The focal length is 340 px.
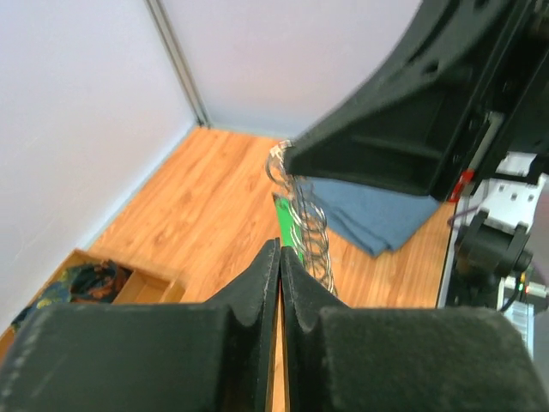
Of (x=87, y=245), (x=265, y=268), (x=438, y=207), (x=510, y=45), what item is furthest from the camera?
(x=87, y=245)

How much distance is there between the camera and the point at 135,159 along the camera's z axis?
2.774 ft

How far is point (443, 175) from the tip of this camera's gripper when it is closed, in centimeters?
9.9

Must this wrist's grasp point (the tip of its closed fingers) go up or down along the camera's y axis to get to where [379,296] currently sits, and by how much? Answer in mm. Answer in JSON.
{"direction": "down", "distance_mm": 128}

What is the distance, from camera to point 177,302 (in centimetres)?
61.5

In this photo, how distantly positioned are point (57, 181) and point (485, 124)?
76.6 cm

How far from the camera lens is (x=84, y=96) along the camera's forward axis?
695 millimetres

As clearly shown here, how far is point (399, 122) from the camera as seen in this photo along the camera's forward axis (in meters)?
0.170

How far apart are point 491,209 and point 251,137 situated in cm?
61.0

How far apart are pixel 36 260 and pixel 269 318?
77.7 centimetres

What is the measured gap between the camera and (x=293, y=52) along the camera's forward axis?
73.4cm

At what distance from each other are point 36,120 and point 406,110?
705 mm

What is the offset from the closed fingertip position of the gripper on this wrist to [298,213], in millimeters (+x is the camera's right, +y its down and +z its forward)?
(10, -16, 27)

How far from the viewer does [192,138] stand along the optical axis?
0.946 meters

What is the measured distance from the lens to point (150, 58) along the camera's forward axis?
32.37 inches

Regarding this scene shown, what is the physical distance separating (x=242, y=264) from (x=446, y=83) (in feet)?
1.771

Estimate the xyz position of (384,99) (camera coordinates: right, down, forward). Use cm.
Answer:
(5.0, -5.3, 16.0)

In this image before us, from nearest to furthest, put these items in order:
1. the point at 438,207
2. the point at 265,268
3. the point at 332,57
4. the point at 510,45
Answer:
the point at 265,268 < the point at 510,45 < the point at 438,207 < the point at 332,57

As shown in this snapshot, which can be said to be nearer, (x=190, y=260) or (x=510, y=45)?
(x=510, y=45)

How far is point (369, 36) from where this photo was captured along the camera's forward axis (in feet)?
2.100

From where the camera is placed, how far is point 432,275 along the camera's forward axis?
1.854 ft

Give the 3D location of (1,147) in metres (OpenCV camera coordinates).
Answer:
(-0.492, -0.109, 0.585)

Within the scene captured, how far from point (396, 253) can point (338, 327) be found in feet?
1.998

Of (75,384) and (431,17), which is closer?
(75,384)

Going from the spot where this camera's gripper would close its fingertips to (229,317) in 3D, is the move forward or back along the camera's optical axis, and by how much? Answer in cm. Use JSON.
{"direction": "back", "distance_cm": 10.9}

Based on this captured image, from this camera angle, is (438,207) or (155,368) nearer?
(155,368)

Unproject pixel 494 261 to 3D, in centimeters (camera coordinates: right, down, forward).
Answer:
(27.9, 6.8, 43.0)
